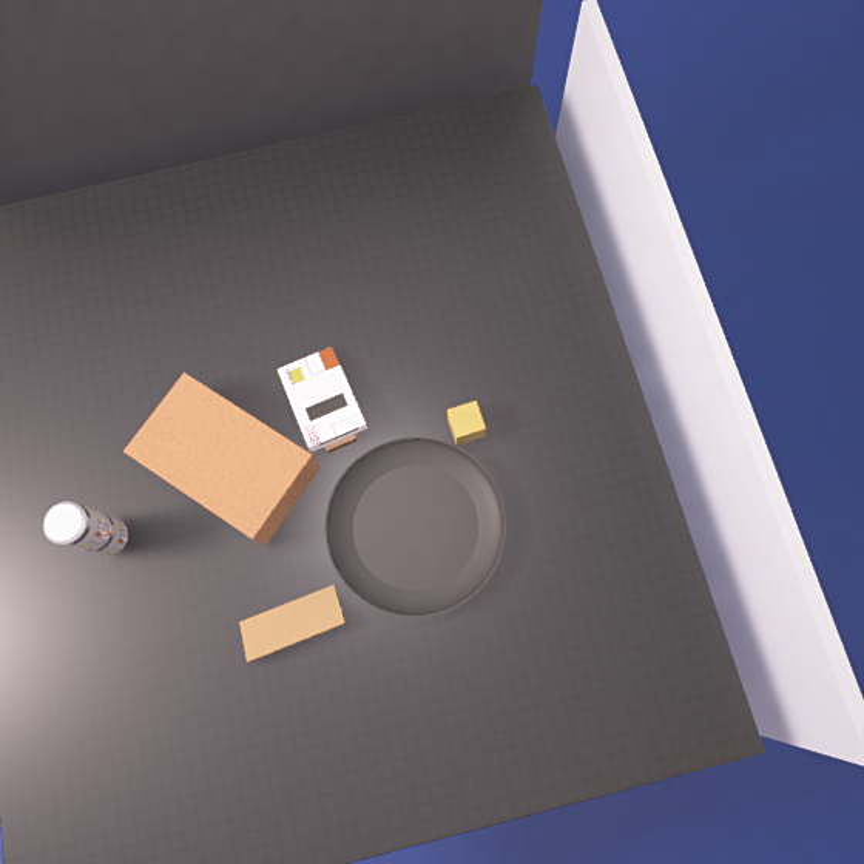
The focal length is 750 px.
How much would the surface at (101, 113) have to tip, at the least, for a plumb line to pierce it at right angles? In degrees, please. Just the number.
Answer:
90
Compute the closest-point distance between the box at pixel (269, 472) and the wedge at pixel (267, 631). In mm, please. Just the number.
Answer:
85
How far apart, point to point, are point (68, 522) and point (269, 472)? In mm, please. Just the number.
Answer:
250
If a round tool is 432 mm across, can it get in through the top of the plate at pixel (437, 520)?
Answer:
no
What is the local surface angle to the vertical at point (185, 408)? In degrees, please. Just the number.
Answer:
90
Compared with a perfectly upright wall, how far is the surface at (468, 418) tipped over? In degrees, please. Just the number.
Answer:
90
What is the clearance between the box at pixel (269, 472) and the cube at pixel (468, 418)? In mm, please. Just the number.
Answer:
194
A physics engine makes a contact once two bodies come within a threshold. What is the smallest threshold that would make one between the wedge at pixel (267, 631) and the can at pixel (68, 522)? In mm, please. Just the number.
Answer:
196
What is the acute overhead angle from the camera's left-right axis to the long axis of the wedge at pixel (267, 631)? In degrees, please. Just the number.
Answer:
21
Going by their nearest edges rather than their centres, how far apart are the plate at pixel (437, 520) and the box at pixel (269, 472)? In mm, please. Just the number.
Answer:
37
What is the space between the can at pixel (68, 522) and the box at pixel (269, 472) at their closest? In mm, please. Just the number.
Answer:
82
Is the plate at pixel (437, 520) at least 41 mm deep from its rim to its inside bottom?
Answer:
no
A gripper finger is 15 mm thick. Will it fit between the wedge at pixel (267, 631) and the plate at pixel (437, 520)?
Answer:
yes
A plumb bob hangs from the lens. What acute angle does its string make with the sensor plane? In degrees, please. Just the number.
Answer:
74
